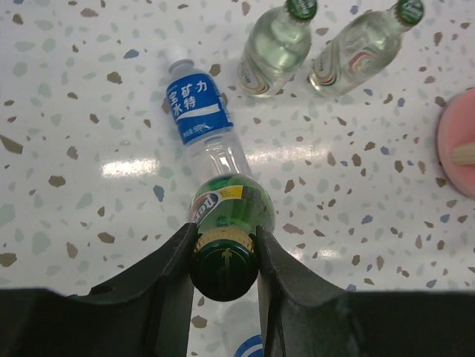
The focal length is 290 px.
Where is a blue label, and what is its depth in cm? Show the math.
Pixel: (197, 105)
Edges: (186, 77), (207, 131)
Apparent size = √((207 − 186)² + (131 − 77)²) = 58 px
Actual size ≈ 6.7 cm
Depth = focal length × actual size / apparent size = 290 × 6.7 / 58 = 33.5 cm
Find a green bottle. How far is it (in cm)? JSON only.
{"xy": [231, 204], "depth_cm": 16.4}
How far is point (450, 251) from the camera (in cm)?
44.6
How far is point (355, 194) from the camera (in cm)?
42.2
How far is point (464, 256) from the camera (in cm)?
45.0
